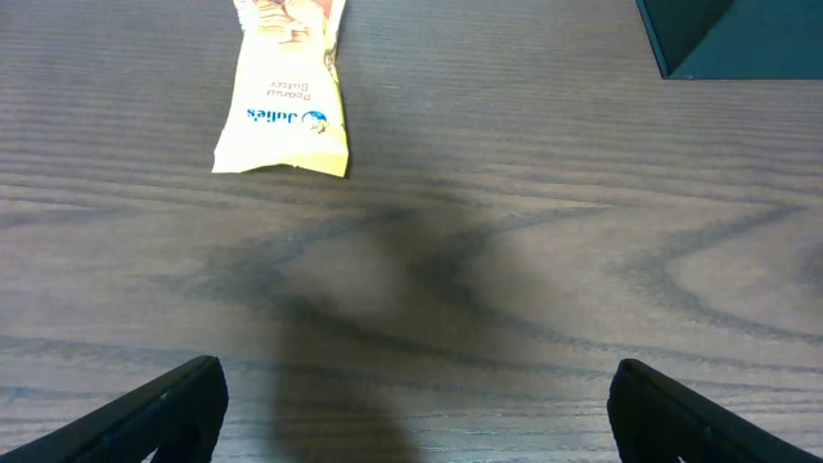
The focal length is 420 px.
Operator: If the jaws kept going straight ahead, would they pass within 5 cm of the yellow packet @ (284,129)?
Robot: no
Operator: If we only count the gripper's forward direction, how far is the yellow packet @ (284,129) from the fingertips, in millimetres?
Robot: about 137 mm
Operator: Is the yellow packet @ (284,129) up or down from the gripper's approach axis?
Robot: up
